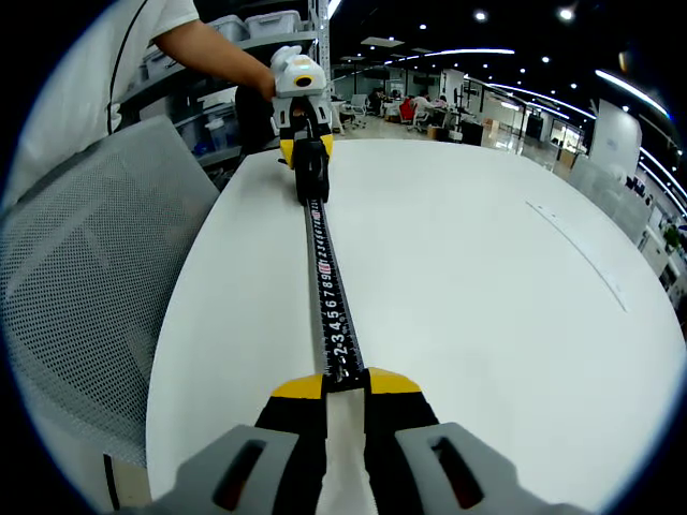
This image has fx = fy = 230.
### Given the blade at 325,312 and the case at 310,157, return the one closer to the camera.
The blade.

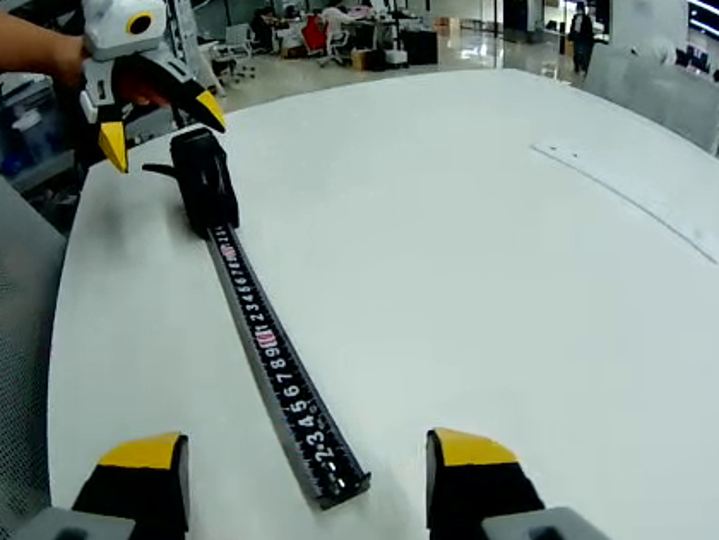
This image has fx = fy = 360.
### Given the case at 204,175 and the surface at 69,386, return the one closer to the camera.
The surface at 69,386.

